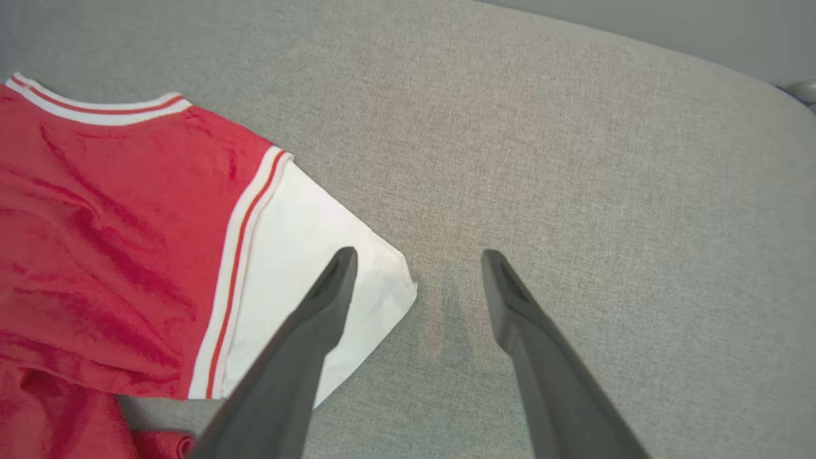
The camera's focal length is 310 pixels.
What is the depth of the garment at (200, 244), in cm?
20.3
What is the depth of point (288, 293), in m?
0.199
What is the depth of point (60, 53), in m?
0.235
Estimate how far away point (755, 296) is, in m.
0.205
